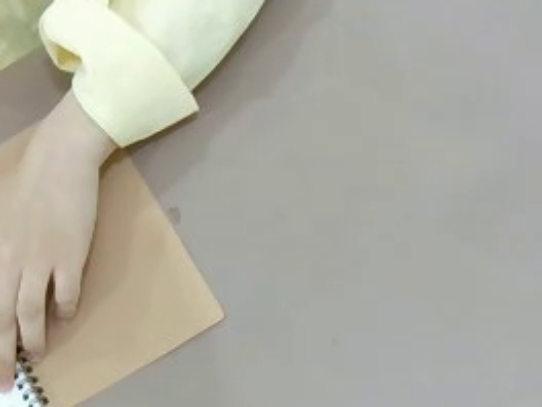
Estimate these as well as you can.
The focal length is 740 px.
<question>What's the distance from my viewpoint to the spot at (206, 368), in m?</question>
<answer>Close to 0.479 m.</answer>
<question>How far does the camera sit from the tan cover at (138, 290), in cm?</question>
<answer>About 49.8 cm from the camera.</answer>
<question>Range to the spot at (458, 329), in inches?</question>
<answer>Roughly 19.1 in.</answer>
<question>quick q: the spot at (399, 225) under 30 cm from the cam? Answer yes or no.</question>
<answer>no</answer>
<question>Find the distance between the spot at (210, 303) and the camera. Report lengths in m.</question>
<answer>Close to 0.494 m.</answer>
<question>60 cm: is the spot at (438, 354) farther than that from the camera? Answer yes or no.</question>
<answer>no</answer>
